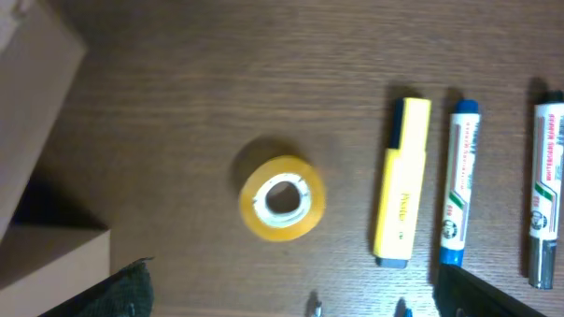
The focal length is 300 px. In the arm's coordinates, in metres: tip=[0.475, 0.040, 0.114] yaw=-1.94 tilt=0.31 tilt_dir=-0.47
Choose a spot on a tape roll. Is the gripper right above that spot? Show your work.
Tape roll: at (278, 227)
Going straight down, the gripper lands at: (291, 195)
Gap right in the image ~ -0.008 m
Gap up in the image ~ -0.018 m
Image right, in the arm's axes = (cos(yaw), sin(yaw)) = (cos(-1.94), sin(-1.94)) = (-0.361, -0.933)
Image up, in the arm's axes = (-sin(yaw), cos(yaw)) = (0.933, -0.361)
Move = gap right * image right + gap up * image up = -0.008 * (-0.361, -0.933) + (-0.018) * (0.933, -0.361) = (-0.014, 0.014) m
Target = tip + move = (0.475, 0.040) + (-0.014, 0.014) = (0.461, 0.054) m
Length of the move = sqrt((-0.014)**2 + 0.014**2) = 0.01980 m
Lined up (within 0.02 m)? 0.01980 < 0.02, so yes
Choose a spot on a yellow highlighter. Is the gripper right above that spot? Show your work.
Yellow highlighter: at (405, 152)
Going straight down, the gripper lands at: (291, 195)
Gap right in the image ~ 0.076 m
Gap up in the image ~ 0.031 m
Image right, in the arm's axes = (cos(yaw), sin(yaw)) = (cos(-1.94), sin(-1.94)) = (-0.361, -0.933)
Image up, in the arm's axes = (-sin(yaw), cos(yaw)) = (0.933, -0.361)
Move = gap right * image right + gap up * image up = 0.076 * (-0.361, -0.933) + 0.031 * (0.933, -0.361) = (0.001, -0.082) m
Target = tip + move = (0.475, 0.040) + (0.001, -0.082) = (0.476, -0.042) m
Length of the move = sqrt(0.001**2 + (-0.082)**2) = 0.082 m
Lined up (within 0.02 m)? 0.082 >= 0.02, so no
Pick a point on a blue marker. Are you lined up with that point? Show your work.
Blue marker: at (465, 118)
Going straight down, the gripper lands at: (291, 195)
Gap right in the image ~ 0.114 m
Gap up in the image ~ 0.054 m
Image right, in the arm's axes = (cos(yaw), sin(yaw)) = (cos(-1.94), sin(-1.94)) = (-0.361, -0.933)
Image up, in the arm's axes = (-sin(yaw), cos(yaw)) = (0.933, -0.361)
Move = gap right * image right + gap up * image up = 0.114 * (-0.361, -0.933) + 0.054 * (0.933, -0.361) = (0.009, -0.126) m
Target = tip + move = (0.475, 0.040) + (0.009, -0.126) = (0.484, -0.086) m
Length of the move = sqrt(0.009**2 + (-0.126)**2) = 0.126 m
Lined up (within 0.02 m)? 0.126 >= 0.02, so no
